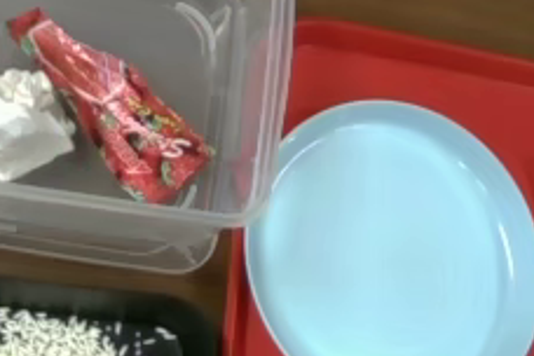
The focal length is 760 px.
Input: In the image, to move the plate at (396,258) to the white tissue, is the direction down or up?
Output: Up
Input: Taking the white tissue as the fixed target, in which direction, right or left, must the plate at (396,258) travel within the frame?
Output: Left
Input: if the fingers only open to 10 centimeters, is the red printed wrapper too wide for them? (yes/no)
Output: No
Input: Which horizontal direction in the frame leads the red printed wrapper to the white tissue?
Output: Left
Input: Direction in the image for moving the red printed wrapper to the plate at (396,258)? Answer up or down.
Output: Down
